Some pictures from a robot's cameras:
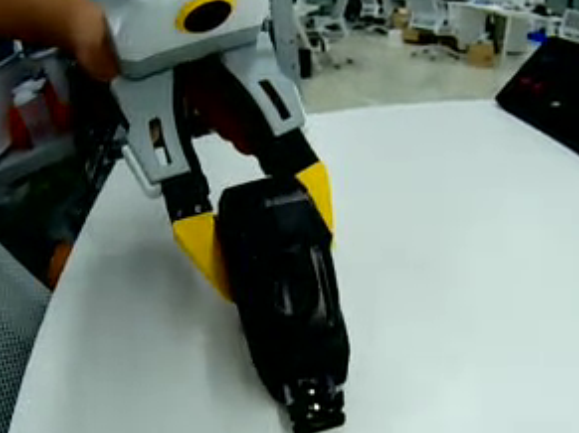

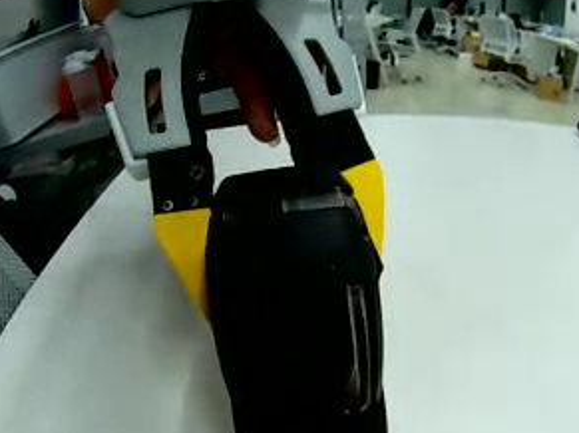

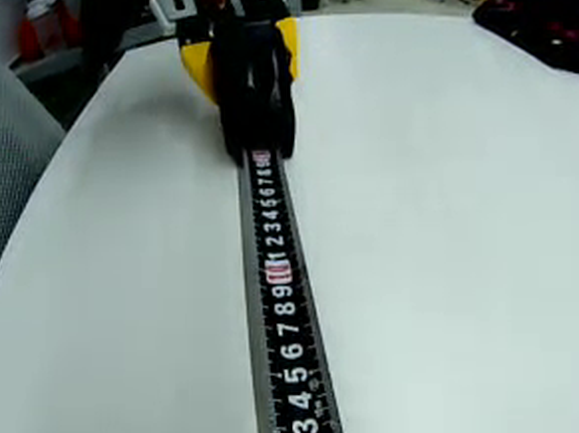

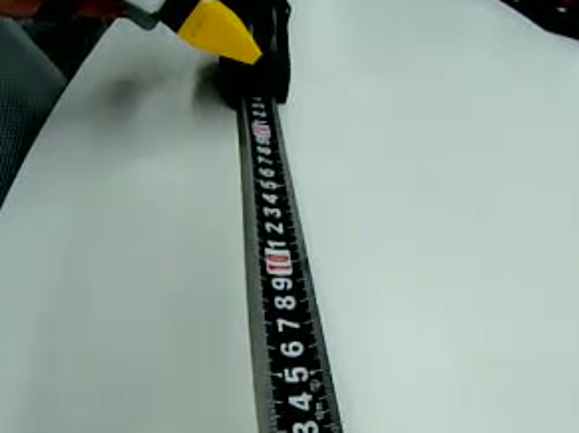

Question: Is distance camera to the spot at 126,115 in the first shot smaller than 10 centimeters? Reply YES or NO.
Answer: NO.

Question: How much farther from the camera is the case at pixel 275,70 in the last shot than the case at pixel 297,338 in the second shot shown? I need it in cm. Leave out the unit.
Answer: 15.2

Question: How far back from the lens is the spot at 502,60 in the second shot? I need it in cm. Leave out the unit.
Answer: 366.2

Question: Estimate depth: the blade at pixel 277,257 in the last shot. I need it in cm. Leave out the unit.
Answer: 17.4

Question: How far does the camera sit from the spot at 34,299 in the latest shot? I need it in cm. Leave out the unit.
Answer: 17.7

